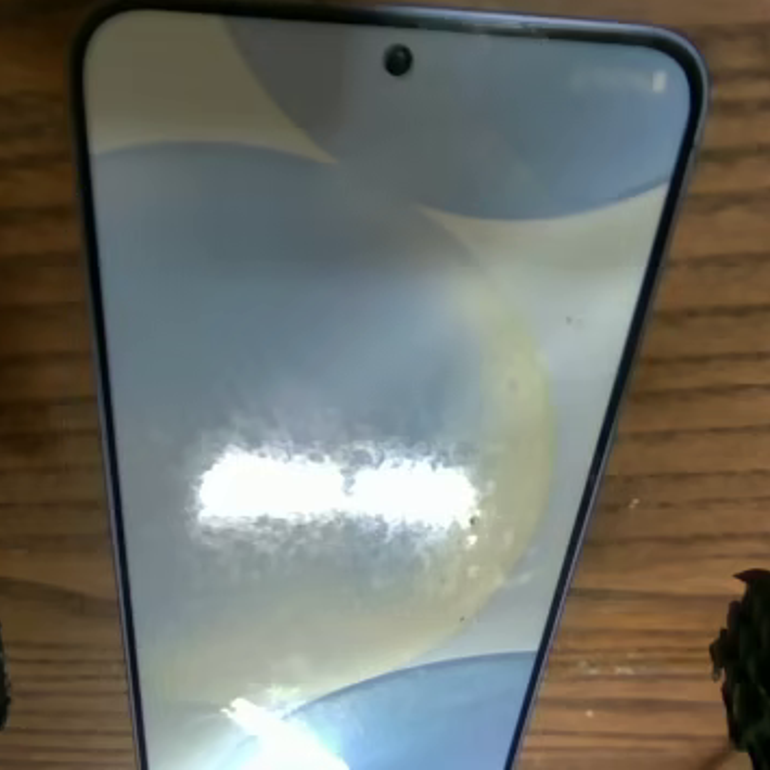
The left-right offset of the phone near x=380, y=176 with respect to the end effector is 6 mm right.
The phone near x=380, y=176 lies ahead of the gripper tips, along the gripper axis, by 26 mm.
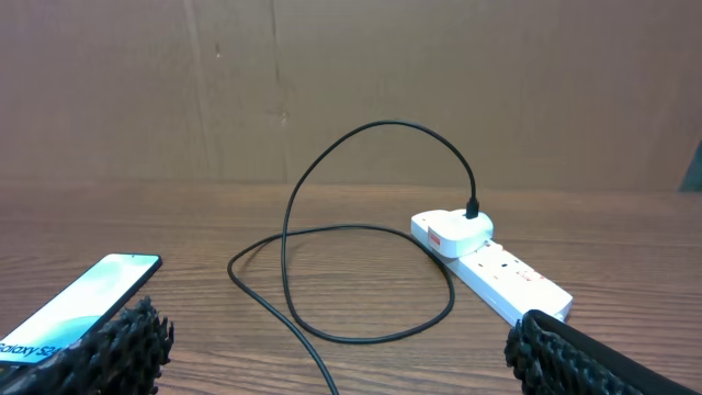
The left-right offset of the phone near x=74, y=314 with respect to the end effector is 274 mm left.
The phone near x=74, y=314 lies ahead of the gripper tips, along the gripper axis, by 196 mm.
